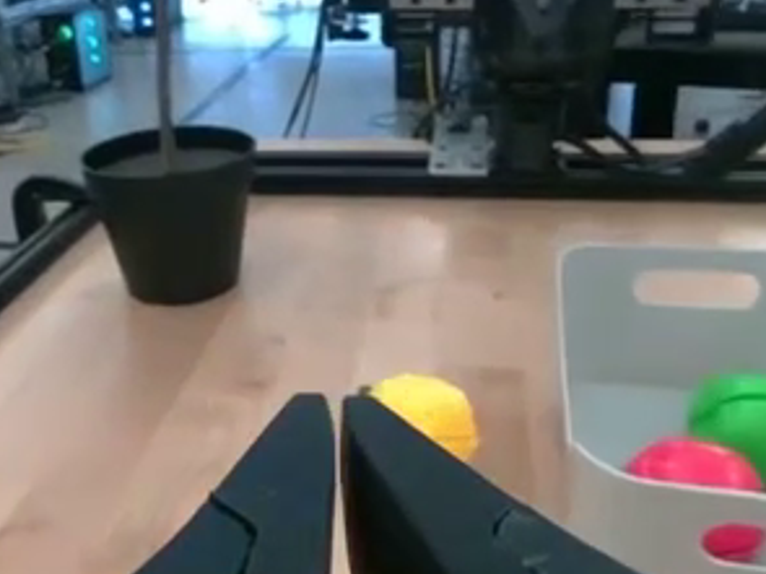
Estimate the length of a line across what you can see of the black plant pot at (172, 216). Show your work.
Actual size ~ 9.5 cm
Opposite edges: (99, 215), (245, 215)
Apparent size = 245 - 99 = 146 px
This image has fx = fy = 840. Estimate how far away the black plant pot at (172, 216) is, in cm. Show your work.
Distance from the camera = focal length * actual size / apparent size = 840 * 9.5 / 146 = 54.7 cm
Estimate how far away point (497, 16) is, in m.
0.46
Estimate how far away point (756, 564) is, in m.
0.27
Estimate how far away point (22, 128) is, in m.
4.50
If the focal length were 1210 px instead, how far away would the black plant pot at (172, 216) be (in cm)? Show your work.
Distance from the camera = focal length * actual size / apparent size = 1210 * 9.5 / 146 = 78.7 cm
